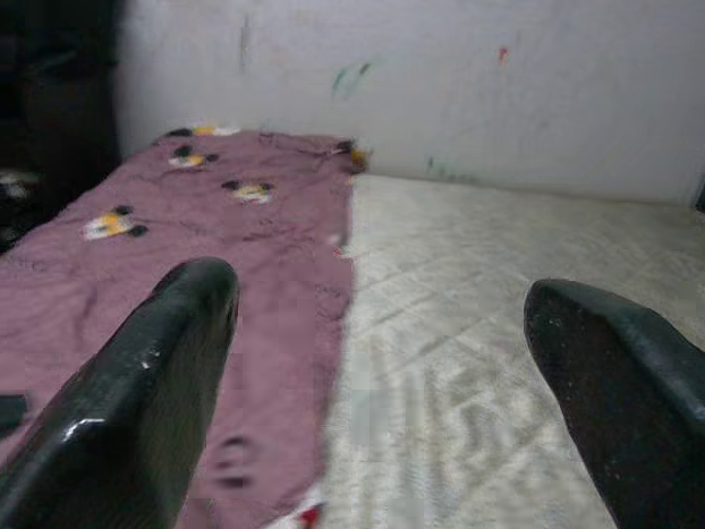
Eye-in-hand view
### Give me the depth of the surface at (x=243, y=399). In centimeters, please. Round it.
Approximately 57 centimeters

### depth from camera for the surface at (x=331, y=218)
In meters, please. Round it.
Approximately 1.08 meters

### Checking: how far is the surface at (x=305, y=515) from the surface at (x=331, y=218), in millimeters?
Approximately 720 millimeters

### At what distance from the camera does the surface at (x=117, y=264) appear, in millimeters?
Approximately 838 millimeters

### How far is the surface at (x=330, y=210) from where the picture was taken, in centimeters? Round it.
Approximately 112 centimeters

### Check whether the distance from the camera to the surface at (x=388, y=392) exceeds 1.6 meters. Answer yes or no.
No

